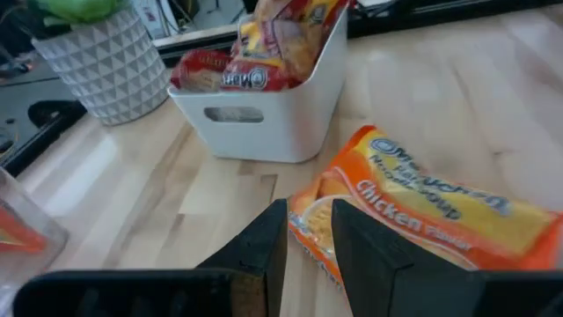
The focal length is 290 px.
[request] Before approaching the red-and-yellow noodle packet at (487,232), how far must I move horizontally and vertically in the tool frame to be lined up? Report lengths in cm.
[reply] 9.8 cm to the right, then 3.1 cm down
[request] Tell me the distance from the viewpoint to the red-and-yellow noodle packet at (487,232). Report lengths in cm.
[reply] 15.0 cm
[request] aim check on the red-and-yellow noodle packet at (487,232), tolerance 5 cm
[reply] no
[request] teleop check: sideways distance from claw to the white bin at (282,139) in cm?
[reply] 1.2 cm to the left
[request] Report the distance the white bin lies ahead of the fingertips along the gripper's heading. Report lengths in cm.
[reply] 14.4 cm
